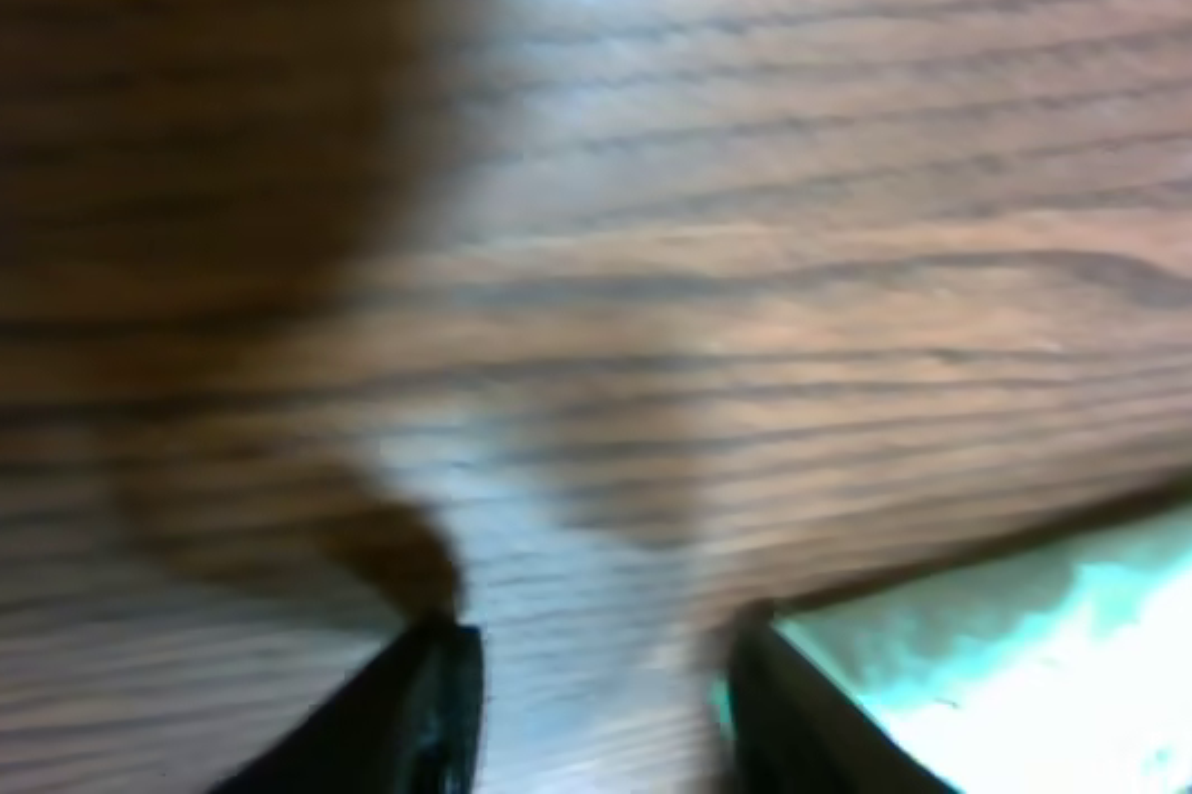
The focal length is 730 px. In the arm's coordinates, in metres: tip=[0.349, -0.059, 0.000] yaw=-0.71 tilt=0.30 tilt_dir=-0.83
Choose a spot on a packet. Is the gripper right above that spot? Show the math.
Packet: pixel (1088, 640)
Where the gripper would land: (570, 597)
Offset right in the picture ≈ 0.086 m
Offset up in the picture ≈ -0.019 m
Picture right, in the arm's axes = (cos(yaw), sin(yaw)) = (cos(-0.71), sin(-0.71)) = (0.758, -0.652)
Picture up, in the arm's axes = (-sin(yaw), cos(yaw)) = (0.652, 0.758)
Move = offset right × picture right + offset up × picture up = 0.086 × (0.758, -0.652) + (-0.019) × (0.652, 0.758) = (0.053, -0.070) m
Goal = tip + move = (0.349, -0.059) + (0.053, -0.070) = (0.402, -0.129) m
Distance to move = √(0.053² + (-0.070)²) = 0.088 m
Lined up (within 0.02 m)? 0.088 ≥ 0.02, so no
